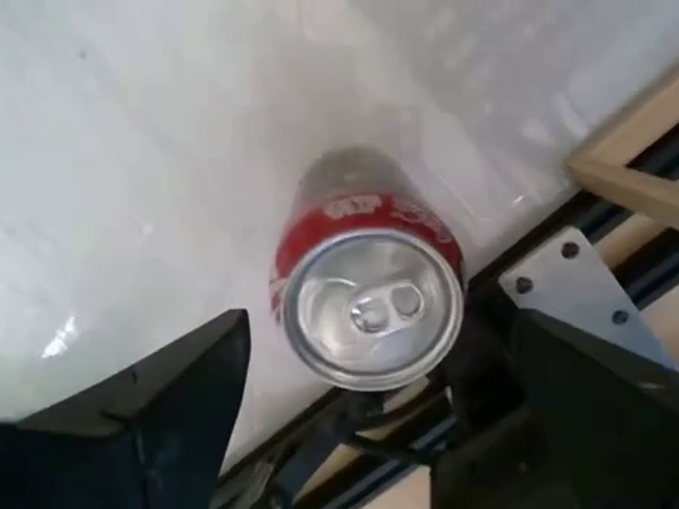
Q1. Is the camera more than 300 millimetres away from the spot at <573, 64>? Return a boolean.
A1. False

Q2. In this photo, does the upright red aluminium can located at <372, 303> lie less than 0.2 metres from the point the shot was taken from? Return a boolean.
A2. True

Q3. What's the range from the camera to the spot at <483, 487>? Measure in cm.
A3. 15.4 centimetres.

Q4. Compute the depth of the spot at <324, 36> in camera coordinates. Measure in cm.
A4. 22.0 centimetres.

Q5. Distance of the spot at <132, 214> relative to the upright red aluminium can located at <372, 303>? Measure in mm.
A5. 162 millimetres.

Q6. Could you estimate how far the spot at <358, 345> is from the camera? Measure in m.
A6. 0.150 metres.

